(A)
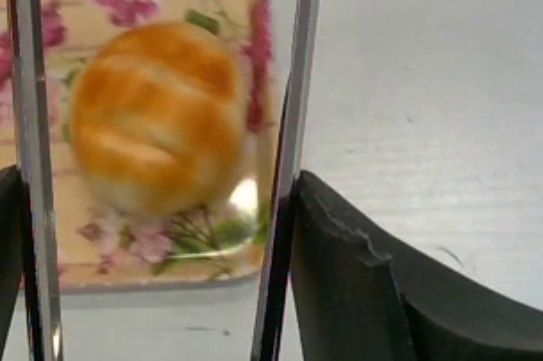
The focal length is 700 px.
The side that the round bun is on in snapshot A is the left.
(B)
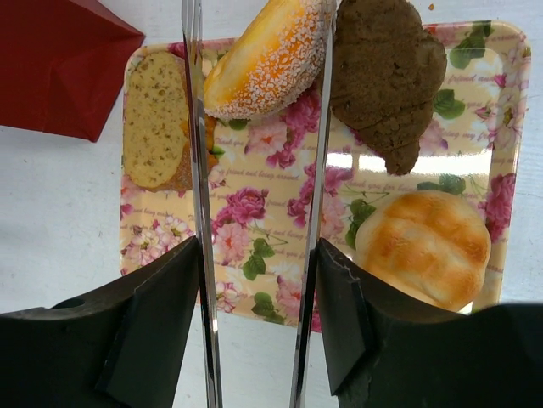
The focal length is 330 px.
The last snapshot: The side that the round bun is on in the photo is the right.
